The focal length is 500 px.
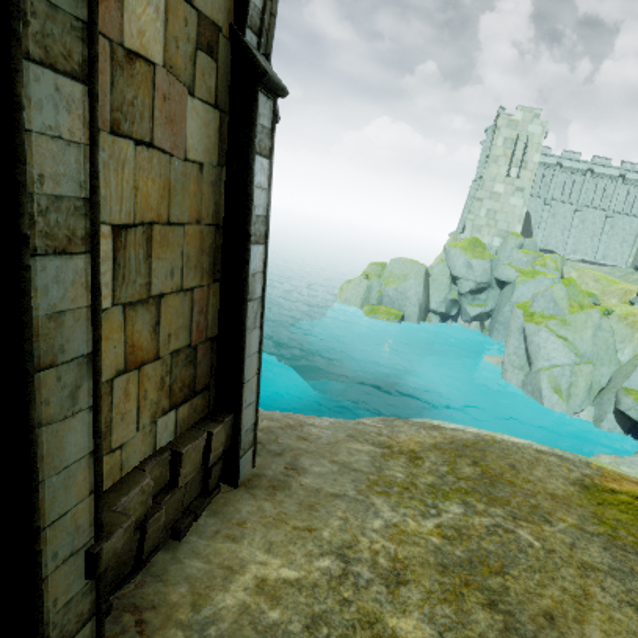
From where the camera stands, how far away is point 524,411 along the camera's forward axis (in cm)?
2903

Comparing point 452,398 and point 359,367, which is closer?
point 452,398

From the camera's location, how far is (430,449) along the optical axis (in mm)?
10701

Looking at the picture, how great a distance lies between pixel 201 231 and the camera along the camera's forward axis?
6.46m

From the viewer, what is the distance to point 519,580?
6619mm

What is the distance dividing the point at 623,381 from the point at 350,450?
23.0 m

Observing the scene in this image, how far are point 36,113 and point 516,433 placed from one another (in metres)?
28.3

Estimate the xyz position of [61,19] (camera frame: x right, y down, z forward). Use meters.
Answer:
(-1.65, -1.94, 3.55)

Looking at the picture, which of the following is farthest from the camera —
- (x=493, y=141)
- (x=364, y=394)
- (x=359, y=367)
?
(x=493, y=141)

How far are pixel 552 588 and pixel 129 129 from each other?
757 centimetres

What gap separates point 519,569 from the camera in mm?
6816

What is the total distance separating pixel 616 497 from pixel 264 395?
17549 mm

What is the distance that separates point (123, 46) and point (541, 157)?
63295 millimetres

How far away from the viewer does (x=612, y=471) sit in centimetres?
1101

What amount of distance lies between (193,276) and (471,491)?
20.2 ft

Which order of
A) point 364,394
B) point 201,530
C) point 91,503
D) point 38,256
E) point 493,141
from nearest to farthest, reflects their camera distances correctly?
point 38,256, point 91,503, point 201,530, point 364,394, point 493,141

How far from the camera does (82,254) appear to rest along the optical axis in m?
3.98

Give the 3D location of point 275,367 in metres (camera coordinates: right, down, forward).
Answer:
(-2.36, 2.85, 29.05)

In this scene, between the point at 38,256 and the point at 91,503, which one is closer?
the point at 38,256

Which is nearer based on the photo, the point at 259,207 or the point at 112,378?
the point at 112,378

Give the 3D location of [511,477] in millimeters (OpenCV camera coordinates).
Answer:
(3877, 3187, 9578)

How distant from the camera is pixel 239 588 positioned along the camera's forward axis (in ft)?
18.9

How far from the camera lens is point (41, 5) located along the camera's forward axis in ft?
11.1
